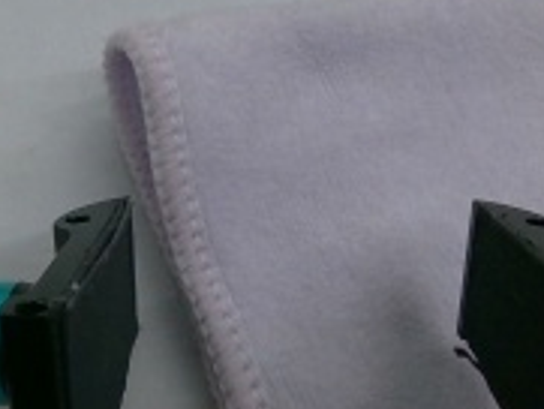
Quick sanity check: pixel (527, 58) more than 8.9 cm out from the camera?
Yes
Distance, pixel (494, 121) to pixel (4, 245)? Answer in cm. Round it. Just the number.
10
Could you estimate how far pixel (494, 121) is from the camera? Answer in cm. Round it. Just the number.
14
